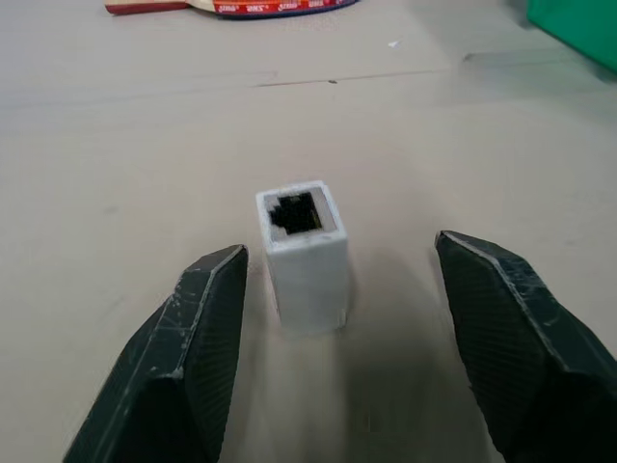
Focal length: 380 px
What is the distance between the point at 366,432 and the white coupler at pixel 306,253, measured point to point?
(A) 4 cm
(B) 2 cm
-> A
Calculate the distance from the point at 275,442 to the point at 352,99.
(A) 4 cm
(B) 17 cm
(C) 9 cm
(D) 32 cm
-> B
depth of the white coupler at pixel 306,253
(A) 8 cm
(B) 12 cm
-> A
